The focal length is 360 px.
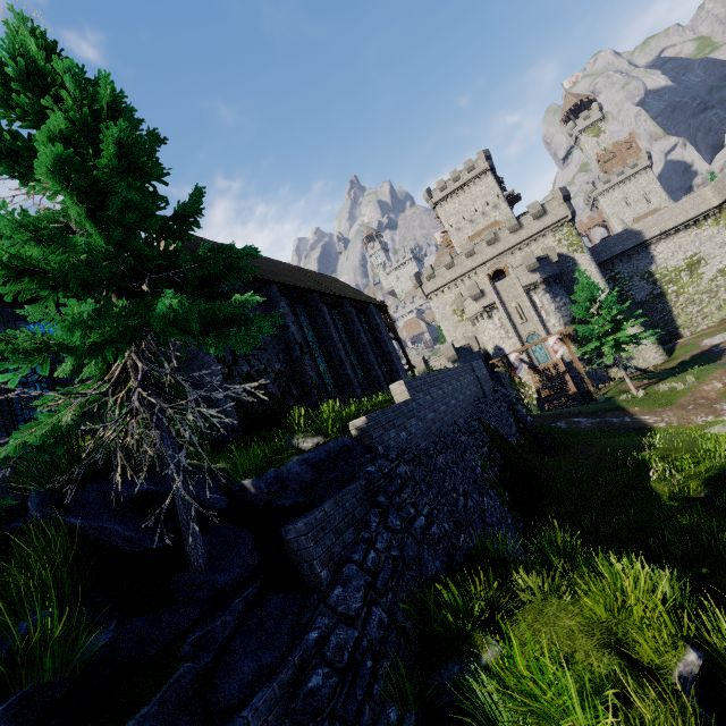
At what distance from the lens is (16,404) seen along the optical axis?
935cm

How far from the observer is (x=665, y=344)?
45406 millimetres

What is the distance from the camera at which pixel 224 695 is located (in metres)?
3.86

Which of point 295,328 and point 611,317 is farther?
point 611,317

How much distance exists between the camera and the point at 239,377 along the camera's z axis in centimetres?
1191

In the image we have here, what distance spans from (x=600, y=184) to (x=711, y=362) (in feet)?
209

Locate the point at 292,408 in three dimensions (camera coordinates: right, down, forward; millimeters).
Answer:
(-2611, 1692, 13367)

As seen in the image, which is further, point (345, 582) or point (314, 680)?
point (345, 582)

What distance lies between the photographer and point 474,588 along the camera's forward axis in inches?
245

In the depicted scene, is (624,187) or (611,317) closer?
(611,317)

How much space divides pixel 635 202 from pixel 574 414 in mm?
74092

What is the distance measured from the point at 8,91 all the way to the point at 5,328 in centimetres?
699

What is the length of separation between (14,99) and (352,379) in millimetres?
13419

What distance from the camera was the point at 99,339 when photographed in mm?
4195

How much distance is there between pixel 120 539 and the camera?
4.80 meters

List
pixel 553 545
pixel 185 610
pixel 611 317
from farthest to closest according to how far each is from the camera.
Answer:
1. pixel 611 317
2. pixel 553 545
3. pixel 185 610

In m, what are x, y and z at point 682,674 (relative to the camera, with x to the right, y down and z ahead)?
(3.36, 3.28, 3.82)

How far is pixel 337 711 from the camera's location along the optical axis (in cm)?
426

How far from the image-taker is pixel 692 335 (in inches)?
1710

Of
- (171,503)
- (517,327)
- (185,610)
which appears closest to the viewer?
(185,610)

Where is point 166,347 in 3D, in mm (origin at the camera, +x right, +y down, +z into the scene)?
(-3304, -257, 6094)

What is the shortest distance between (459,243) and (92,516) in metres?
62.9

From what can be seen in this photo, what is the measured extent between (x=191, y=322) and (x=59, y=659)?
12.1 feet
